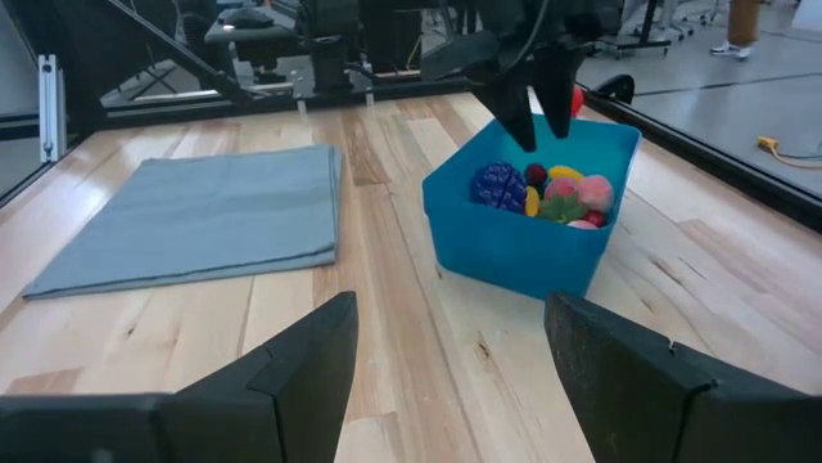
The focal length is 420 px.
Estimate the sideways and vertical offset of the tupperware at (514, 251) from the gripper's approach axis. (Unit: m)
It's 0.056 m right and 0.050 m down in the gripper's frame.
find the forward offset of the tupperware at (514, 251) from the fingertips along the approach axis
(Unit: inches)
The tupperware at (514, 251) is 6.0 in ahead.
